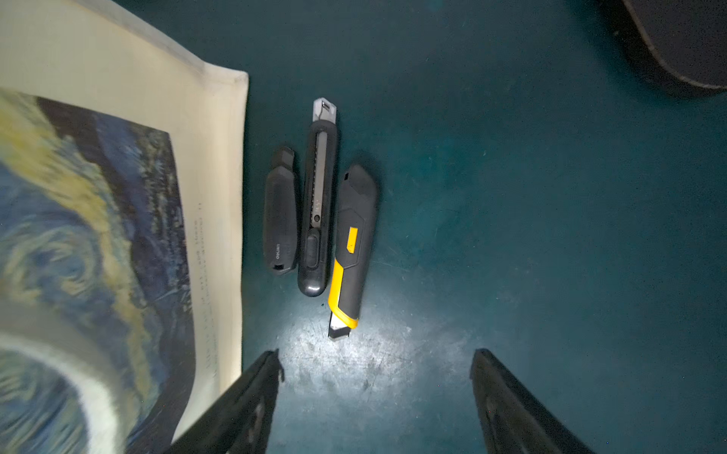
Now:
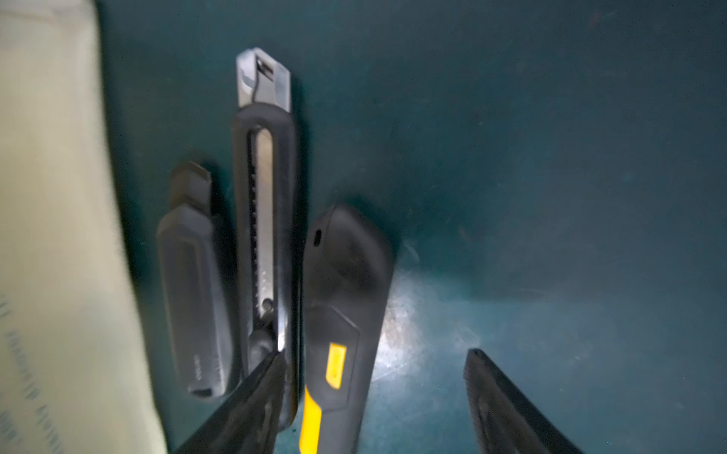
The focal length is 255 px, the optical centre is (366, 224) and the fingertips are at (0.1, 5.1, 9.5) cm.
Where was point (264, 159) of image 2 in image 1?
[322, 144]
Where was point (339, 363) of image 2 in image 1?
[354, 238]
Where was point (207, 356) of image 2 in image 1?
[283, 245]
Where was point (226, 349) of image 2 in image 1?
[294, 244]
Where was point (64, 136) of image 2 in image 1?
[225, 134]
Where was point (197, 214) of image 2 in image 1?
[287, 170]
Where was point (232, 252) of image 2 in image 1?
[300, 192]
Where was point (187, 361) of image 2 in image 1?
[272, 248]
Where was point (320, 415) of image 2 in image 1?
[342, 271]
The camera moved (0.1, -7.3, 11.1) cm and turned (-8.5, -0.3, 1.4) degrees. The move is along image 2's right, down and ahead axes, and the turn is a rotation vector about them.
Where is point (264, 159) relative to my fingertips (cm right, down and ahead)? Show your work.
In image 1: (322, 144)
Lens distortion: small, but non-square pixels can throw off triangulation
Depth ≈ 10.3 cm
Right of the camera = (x - centre x) · depth / focal length = (264 - 366) · 10.3 / 255 = -4.1 cm
Down from the camera = (y - centre y) · depth / focal length = (159 - 224) · 10.3 / 255 = -2.6 cm
From the fingertips = (right, down, depth) - fingertips = (-4.1, -2.6, 10.3) - (0.1, 5.1, 9.5) = (-4.2, -7.7, 0.8) cm
If I closed now, would that point be between the fingertips? no
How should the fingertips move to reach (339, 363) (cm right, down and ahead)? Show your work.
In image 1: (354, 238)
Lens distortion: small
With the camera's turn undone = (354, 238) rotated by (8.5, 0.3, -1.4) degrees = (355, 200)
Disparity in y = 200 - 363 = -163 px
Pixels from centre = 200 - 224 = -24 px
Depth = (focal length · move down - pixels from centre · move ahead) / disparity = (255 · (-7.3) - (-24) · 11.1) / (-163) = (-1861.5 - (-266.4)) / (-163) = -1595.1 / (-163) = 9.8 cm
Right of the camera ≈ -1.1 cm
Down from the camera ≈ 5.0 cm
From the fingertips = (right, down, depth) - fingertips = (-1.1, 5.0, 9.8) - (0.1, 5.1, 9.5) = (-1.2, -0.1, 0.3) cm
If I closed now, would that point be between the fingertips? yes
